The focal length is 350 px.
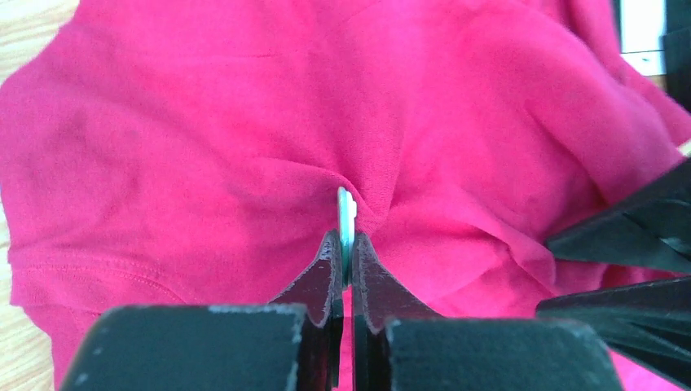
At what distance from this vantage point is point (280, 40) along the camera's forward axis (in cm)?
17.7

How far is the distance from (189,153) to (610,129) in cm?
22.1

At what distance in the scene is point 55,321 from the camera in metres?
0.163

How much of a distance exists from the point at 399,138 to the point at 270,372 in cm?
15.1

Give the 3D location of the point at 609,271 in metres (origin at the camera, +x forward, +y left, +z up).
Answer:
(0.200, -0.148, -0.042)

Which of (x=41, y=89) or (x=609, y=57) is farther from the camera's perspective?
(x=609, y=57)

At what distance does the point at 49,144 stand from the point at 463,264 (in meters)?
0.206

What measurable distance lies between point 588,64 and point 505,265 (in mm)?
122

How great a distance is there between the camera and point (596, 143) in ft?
0.633

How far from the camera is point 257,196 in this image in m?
0.171

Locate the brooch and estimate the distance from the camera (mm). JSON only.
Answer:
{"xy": [348, 213], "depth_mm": 141}

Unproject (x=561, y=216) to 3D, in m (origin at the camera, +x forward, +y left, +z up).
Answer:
(0.204, -0.122, -0.010)

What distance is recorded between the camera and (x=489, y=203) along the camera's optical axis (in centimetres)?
19.6

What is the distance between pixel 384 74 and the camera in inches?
6.78

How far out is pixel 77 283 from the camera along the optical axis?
0.516 ft

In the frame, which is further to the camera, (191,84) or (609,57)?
(609,57)

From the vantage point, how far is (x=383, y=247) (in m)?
0.177
